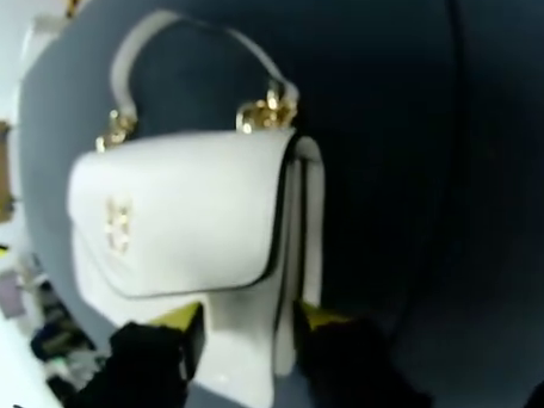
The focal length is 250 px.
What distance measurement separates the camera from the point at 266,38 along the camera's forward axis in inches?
4.95

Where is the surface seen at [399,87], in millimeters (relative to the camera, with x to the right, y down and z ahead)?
(62, -55, 102)

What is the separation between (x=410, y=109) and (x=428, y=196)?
4.2 centimetres

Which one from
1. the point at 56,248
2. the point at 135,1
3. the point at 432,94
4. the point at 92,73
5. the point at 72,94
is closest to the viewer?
the point at 432,94

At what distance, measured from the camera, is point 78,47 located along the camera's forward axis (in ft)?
0.80

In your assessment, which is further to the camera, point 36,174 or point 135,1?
point 36,174

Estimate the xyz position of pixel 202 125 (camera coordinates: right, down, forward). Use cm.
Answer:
(-4.5, -5.1, 15.6)

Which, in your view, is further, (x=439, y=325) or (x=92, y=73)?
(x=92, y=73)

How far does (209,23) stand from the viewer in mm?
140

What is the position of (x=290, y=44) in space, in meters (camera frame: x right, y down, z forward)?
(0.012, -0.088, 0.121)

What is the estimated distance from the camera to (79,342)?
2086 mm

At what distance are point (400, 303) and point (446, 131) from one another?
9.0 cm

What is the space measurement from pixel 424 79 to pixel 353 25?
0.04 m

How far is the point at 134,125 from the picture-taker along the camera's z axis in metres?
0.19

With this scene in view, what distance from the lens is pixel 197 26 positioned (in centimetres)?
14.5

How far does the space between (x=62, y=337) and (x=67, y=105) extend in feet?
9.91

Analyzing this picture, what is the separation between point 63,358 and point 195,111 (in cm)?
377.3

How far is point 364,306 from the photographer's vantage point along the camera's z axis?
127mm

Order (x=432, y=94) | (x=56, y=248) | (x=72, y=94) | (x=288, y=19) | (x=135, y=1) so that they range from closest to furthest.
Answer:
1. (x=432, y=94)
2. (x=288, y=19)
3. (x=135, y=1)
4. (x=72, y=94)
5. (x=56, y=248)

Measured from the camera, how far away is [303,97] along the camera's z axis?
4.91 inches

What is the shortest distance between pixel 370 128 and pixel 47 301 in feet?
11.46

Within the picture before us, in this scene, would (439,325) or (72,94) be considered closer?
(439,325)

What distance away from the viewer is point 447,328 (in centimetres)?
10.5
